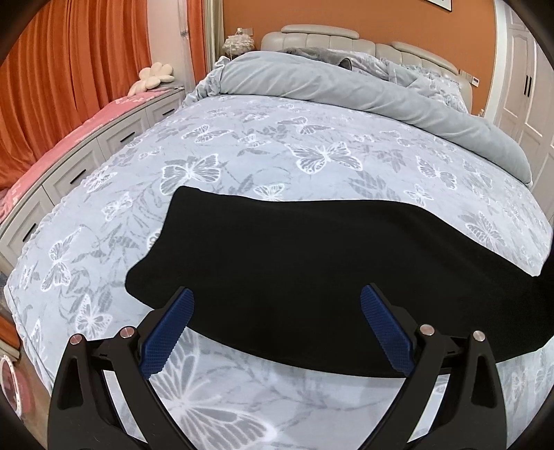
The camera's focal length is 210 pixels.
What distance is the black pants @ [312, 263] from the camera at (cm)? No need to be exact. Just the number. 22
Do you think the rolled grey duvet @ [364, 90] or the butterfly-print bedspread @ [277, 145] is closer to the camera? butterfly-print bedspread
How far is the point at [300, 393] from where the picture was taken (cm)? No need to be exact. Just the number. 15
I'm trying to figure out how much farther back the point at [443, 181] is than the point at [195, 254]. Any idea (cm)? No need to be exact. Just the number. 16
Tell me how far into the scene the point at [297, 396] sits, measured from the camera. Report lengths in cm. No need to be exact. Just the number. 14
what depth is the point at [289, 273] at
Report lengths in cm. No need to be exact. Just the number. 21
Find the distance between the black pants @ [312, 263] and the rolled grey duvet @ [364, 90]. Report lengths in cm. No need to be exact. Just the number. 82
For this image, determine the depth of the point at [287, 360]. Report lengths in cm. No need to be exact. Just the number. 16
